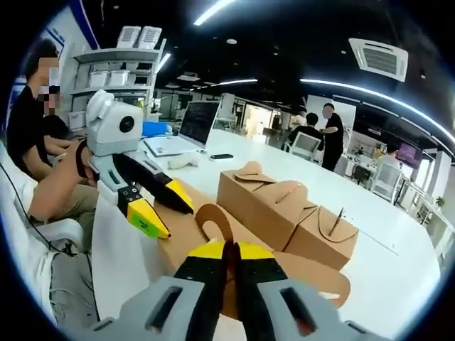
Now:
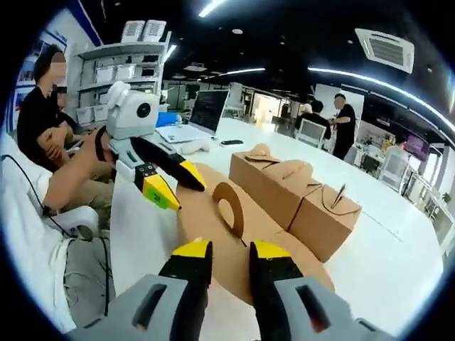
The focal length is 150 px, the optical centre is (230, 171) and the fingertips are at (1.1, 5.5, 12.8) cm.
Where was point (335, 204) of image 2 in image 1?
[332, 231]
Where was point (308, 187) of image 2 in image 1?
[303, 211]
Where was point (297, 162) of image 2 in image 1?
[291, 183]
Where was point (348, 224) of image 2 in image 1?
[346, 252]
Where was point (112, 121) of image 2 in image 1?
[93, 135]
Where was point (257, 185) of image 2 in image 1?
[247, 208]
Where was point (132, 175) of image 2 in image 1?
[115, 198]
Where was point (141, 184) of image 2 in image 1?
[125, 209]
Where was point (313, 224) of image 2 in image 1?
[309, 252]
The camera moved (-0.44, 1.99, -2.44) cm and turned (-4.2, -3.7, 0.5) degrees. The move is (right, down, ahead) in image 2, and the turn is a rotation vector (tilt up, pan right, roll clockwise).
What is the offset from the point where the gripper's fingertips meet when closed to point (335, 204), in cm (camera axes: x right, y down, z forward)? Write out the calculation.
Match in image 1: (332, 231)
Lens distortion: too large to triangulate
Depth by eye ≈ 18.3 cm
Right of the camera ≈ 15.8 cm
Down from the camera ≈ 5.0 cm
Offset = (right, down, depth) - fingertips = (15.8, 5.0, 18.3) - (1.1, 5.5, 12.8) = (14.7, -0.5, 5.5) cm
Would closing now pinch that exact spot? no
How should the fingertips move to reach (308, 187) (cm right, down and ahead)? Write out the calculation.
Match in image 1: (303, 211)
Lens distortion: too large to triangulate
Depth by eye ≈ 23.4 cm
Right of the camera ≈ 13.5 cm
Down from the camera ≈ 2.7 cm
Offset = (right, down, depth) - fingertips = (13.5, 2.7, 23.4) - (1.1, 5.5, 12.8) = (12.4, -2.8, 10.6) cm
Would closing now pinch that exact spot? no
